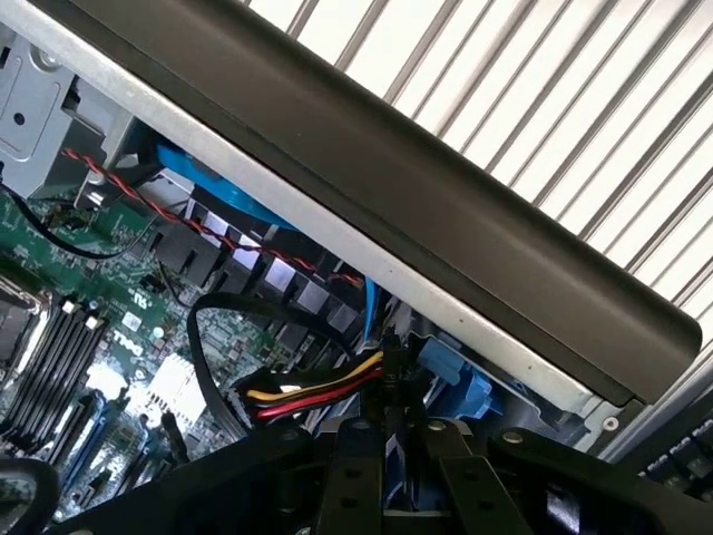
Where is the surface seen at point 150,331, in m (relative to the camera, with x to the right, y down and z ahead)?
(-0.157, 0.045, 0.335)

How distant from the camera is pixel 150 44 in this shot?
0.453 ft

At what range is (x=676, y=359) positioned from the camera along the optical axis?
0.457ft

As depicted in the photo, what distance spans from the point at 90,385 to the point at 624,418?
0.37 meters

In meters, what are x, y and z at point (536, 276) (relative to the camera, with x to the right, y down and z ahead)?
(0.057, 0.001, 0.139)

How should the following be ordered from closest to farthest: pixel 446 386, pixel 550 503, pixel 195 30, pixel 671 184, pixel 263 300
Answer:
pixel 550 503
pixel 195 30
pixel 446 386
pixel 263 300
pixel 671 184

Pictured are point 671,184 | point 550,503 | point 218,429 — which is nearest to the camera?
point 550,503

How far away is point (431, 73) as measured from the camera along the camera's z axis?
11.50 inches

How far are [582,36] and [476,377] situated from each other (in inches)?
9.16

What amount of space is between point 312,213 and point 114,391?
0.976ft

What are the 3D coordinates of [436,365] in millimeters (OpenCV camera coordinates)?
(29, 34, 159)

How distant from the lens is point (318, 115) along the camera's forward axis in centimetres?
13.7

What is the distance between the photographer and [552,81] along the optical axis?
28.4cm

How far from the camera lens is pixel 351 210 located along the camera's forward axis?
0.466ft

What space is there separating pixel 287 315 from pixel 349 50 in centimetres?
18.6

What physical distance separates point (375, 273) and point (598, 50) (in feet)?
0.79

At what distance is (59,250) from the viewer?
32.9 cm

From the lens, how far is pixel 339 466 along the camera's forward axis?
88mm

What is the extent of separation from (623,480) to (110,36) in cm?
18.5

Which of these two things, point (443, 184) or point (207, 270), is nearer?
point (443, 184)

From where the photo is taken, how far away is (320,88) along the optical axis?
13.8 cm

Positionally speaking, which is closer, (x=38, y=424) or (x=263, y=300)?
(x=263, y=300)

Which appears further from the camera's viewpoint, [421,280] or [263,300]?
[263,300]
